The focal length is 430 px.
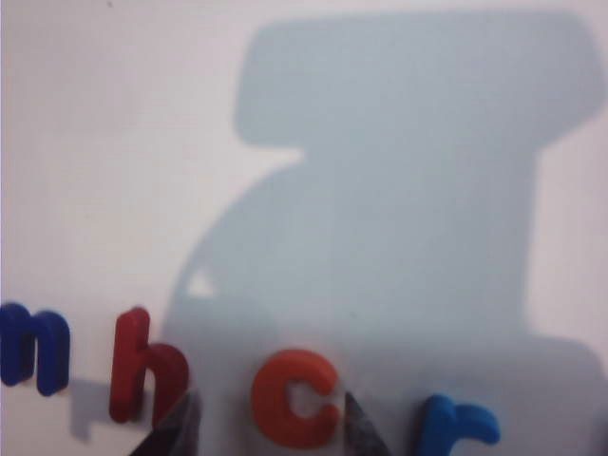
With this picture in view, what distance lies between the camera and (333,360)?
11.0 cm

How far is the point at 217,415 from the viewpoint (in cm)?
11.9

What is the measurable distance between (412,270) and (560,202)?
35mm

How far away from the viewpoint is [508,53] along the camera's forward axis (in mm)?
93

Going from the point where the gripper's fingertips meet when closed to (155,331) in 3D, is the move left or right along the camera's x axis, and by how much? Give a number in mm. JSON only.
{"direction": "left", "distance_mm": 34}

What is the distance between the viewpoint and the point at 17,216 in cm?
12.9

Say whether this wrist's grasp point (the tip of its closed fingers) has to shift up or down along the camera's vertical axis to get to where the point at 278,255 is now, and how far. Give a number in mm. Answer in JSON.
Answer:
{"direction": "up", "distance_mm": 30}

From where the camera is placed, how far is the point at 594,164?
3.61 inches

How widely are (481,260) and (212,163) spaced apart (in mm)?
70

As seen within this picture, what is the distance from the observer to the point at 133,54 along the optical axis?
11.5 cm

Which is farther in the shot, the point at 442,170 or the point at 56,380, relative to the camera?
the point at 56,380

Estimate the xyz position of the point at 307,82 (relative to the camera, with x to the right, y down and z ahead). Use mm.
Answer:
(-1, -35, 105)

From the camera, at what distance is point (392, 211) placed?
0.337ft

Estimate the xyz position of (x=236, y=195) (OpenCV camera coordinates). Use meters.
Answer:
(-0.019, -0.008, 0.112)

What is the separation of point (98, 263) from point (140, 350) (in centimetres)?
2.7

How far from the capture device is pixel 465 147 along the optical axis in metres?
0.097

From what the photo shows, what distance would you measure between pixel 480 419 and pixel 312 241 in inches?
2.19

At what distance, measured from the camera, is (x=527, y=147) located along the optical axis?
0.310 feet

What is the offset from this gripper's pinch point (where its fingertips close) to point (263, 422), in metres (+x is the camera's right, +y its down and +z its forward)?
(-0.003, 0.013, 0.015)

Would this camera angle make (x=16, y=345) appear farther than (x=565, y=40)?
Yes

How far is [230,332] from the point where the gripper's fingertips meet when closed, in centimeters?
2.5

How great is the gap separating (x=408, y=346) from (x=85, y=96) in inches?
4.28

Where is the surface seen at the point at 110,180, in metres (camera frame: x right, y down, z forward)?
(-0.055, -0.013, 0.120)

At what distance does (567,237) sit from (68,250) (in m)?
0.130
